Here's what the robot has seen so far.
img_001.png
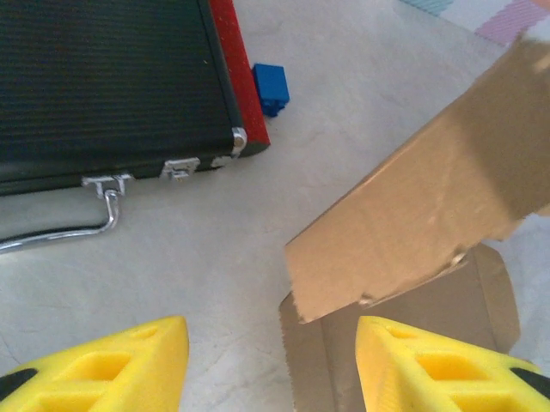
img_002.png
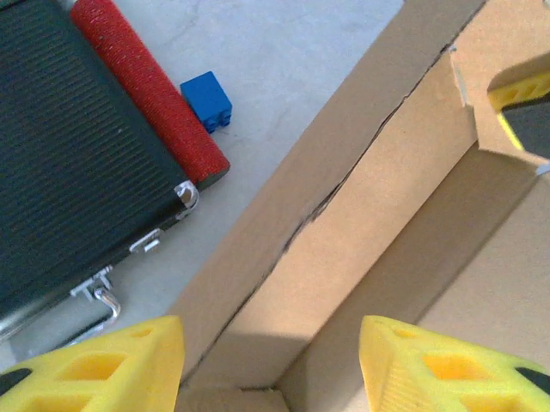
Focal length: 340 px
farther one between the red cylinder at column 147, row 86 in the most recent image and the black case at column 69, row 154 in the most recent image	the red cylinder
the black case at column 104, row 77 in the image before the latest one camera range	22.4 cm
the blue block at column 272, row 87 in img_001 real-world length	4.8 cm
